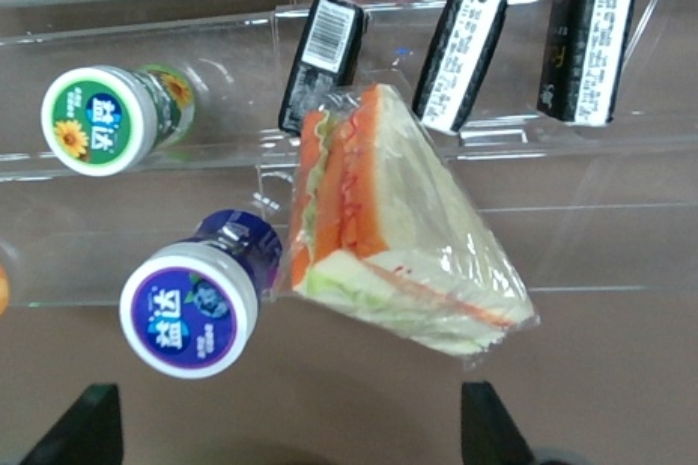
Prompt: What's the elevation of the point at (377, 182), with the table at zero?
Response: 229mm

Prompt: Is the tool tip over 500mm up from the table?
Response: no

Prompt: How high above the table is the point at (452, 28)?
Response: 141mm

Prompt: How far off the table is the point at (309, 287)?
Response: 249mm

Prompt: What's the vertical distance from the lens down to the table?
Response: 440mm

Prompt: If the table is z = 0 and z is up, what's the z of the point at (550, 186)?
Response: 0mm

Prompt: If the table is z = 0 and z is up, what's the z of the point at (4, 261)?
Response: 147mm

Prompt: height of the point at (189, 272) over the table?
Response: 231mm

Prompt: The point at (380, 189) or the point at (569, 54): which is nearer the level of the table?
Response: the point at (569, 54)

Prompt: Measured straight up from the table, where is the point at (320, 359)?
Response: 0mm

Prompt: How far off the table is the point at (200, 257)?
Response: 227mm

